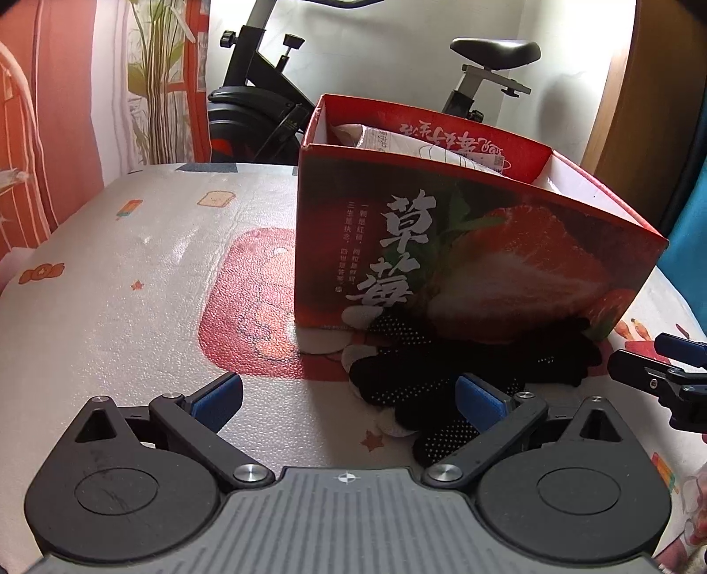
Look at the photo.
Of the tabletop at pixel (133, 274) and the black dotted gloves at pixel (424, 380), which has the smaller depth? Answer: black dotted gloves
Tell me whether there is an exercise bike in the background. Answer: Yes, behind the table.
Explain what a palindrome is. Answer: A palindrome is a word or phrase that reads the same forwards and backwards, such as "level".
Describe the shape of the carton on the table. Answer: The carton is a rectangular box with an open top.
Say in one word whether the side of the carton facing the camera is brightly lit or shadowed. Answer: Shadowed
